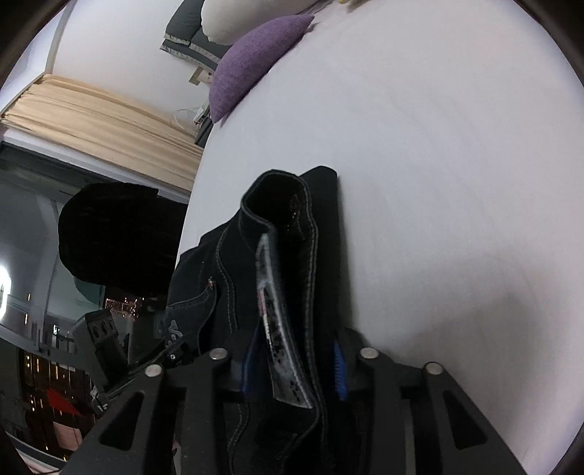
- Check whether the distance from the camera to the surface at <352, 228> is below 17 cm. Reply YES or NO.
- YES
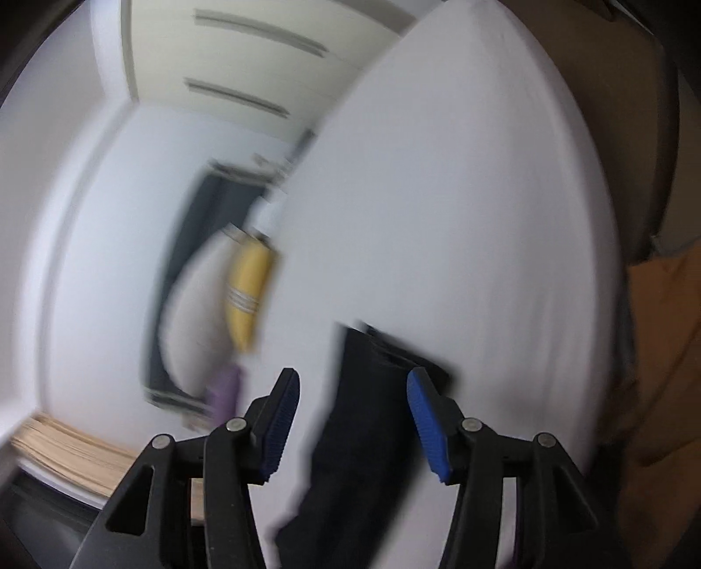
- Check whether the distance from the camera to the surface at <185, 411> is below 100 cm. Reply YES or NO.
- NO
